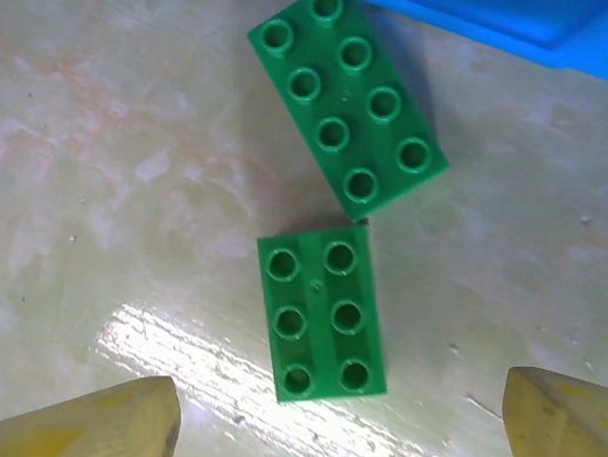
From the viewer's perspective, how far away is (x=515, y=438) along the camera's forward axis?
0.288ft

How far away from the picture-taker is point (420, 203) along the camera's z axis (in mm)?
141

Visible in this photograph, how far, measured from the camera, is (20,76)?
168 mm

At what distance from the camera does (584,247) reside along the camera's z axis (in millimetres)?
132

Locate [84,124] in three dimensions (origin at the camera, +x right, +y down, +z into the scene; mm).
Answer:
(-77, -37, 164)

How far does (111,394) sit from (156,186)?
8.7 centimetres

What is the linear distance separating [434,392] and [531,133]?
0.09 metres

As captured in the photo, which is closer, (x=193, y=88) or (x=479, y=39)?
(x=479, y=39)

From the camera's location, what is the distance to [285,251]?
13.0cm

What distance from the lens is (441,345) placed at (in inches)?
5.55

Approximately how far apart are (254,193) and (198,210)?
0.067 ft

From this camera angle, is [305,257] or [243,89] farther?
[243,89]

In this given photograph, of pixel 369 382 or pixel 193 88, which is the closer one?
pixel 369 382

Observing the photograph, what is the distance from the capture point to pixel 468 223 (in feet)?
0.46

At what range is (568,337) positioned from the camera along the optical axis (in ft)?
0.44

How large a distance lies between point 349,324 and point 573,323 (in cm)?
7.0

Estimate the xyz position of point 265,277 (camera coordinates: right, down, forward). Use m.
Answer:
(-0.011, 0.014, 0.130)

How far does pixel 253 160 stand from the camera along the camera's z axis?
152 millimetres

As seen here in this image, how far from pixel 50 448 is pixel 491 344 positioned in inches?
4.59

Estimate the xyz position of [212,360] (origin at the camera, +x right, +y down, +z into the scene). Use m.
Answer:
(-0.030, 0.044, 0.156)

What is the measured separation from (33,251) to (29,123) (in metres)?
0.05
